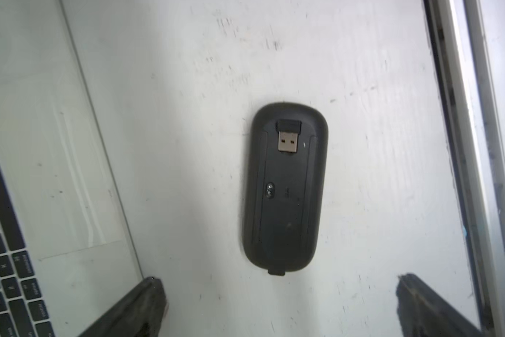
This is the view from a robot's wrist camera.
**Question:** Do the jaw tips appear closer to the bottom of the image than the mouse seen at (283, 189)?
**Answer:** Yes.

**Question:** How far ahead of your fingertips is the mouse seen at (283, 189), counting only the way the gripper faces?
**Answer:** 7.2 cm from the fingertips.

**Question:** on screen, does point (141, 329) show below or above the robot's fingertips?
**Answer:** In the frame, point (141, 329) is below the robot's fingertips.

